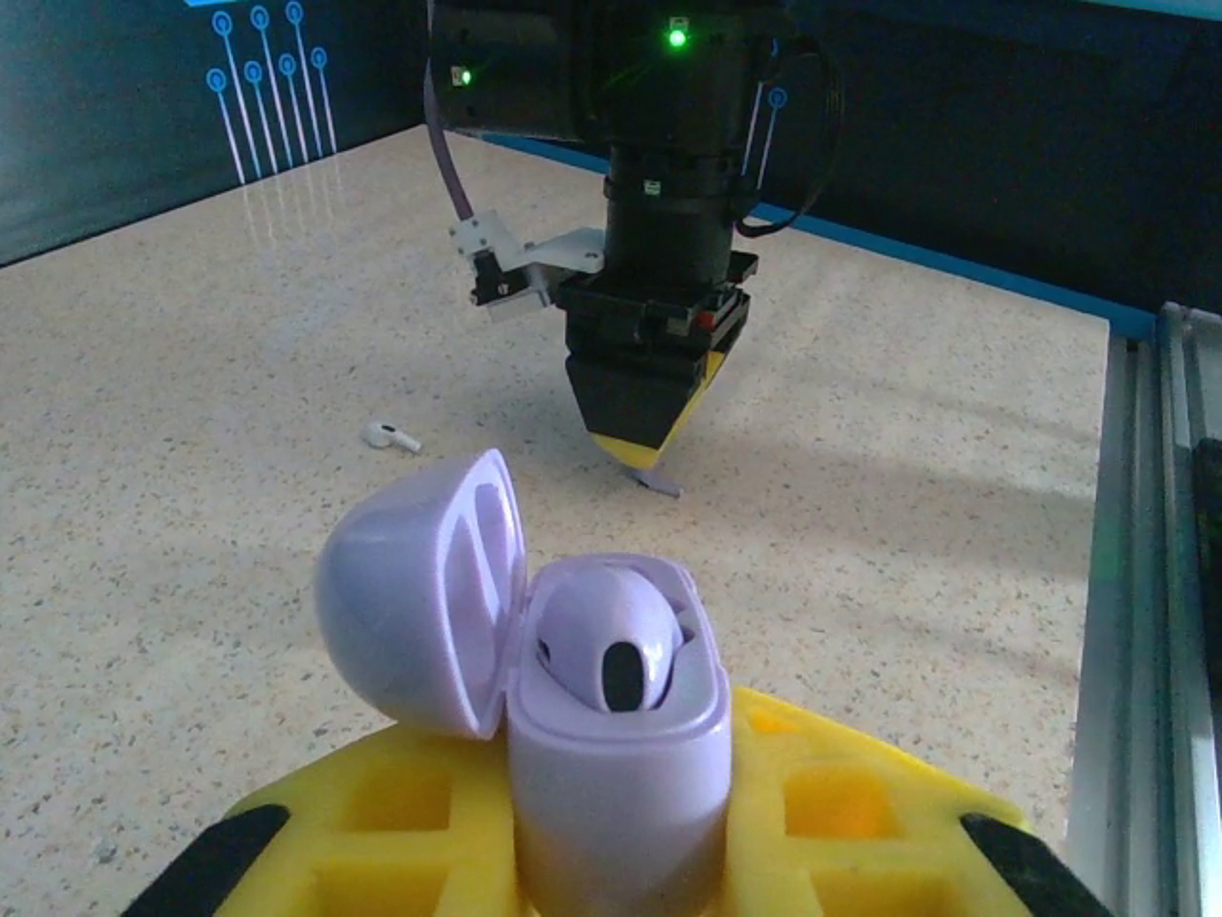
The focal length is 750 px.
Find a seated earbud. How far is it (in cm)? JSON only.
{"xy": [608, 635], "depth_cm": 6.3}
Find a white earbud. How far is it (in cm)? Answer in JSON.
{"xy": [379, 434], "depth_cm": 39.8}
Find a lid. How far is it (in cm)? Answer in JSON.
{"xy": [422, 568], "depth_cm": 5.9}
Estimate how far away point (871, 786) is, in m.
0.07
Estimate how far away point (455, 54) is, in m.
0.29
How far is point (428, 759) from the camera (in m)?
0.07
